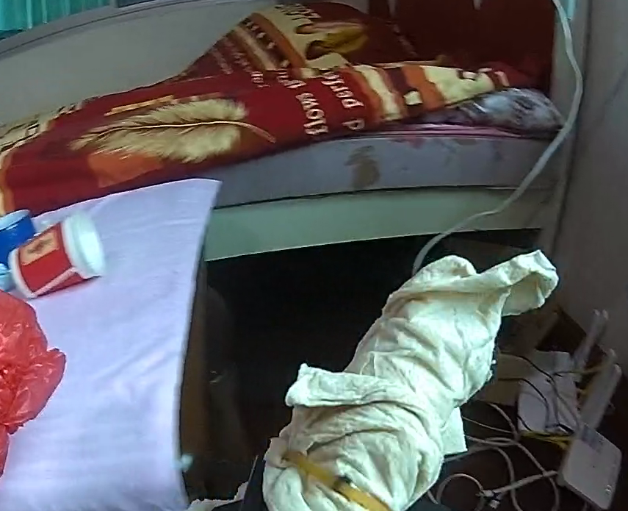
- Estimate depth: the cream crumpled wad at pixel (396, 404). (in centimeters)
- 8.5 cm
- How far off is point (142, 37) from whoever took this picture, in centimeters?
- 181.6 cm
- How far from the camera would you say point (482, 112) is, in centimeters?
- 77.4 cm
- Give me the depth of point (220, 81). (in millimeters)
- 1049 mm
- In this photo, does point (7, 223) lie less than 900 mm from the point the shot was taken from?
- Yes
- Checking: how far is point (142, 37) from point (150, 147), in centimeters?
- 153.4 cm
